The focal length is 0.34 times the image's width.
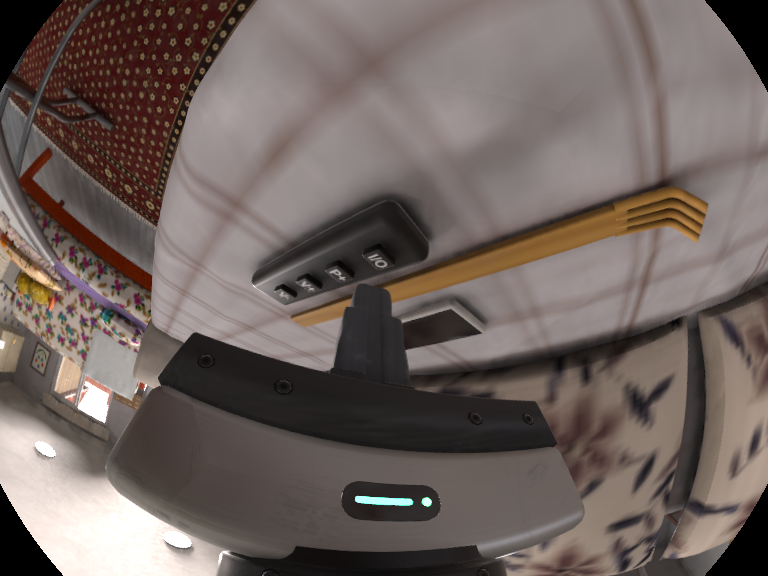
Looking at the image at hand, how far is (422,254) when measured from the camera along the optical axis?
0.162 metres

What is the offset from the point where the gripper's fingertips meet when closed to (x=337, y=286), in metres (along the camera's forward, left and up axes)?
(0.054, 0.029, 0.008)

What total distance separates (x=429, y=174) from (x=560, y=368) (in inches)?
13.27

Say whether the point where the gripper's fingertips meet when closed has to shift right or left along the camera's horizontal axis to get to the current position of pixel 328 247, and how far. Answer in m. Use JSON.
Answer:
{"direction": "left", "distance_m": 0.028}

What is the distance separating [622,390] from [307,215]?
41.1 cm

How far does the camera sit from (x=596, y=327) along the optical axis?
25.5 centimetres

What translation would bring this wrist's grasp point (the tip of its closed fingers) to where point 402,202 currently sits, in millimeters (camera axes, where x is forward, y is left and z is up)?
(1, -20, 60)

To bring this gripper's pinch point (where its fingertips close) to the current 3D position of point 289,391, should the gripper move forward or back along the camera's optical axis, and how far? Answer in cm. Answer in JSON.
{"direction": "back", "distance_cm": 9.9}

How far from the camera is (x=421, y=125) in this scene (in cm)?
10.8

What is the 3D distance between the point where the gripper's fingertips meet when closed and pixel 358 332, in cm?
5.0

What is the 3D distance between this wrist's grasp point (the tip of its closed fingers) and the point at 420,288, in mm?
75

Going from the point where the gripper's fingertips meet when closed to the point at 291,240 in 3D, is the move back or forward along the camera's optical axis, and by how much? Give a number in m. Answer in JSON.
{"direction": "forward", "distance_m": 0.046}

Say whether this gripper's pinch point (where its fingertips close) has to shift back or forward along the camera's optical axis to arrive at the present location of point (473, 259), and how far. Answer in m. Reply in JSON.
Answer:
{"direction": "forward", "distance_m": 0.023}

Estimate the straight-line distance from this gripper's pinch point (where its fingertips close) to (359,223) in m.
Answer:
0.046

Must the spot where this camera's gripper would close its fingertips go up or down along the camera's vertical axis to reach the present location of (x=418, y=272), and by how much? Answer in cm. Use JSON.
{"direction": "up", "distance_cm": 1.9}

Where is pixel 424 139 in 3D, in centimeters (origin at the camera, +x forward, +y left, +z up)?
(11.5, -2.0, 7.5)

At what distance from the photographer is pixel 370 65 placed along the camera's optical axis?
3.28 inches

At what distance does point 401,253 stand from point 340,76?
10.8 cm

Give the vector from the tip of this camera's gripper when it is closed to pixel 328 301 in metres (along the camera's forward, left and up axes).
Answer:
(0.119, 0.051, -0.007)

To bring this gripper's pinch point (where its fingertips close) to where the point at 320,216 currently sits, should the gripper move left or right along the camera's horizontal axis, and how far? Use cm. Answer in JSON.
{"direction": "left", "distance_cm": 3.6}
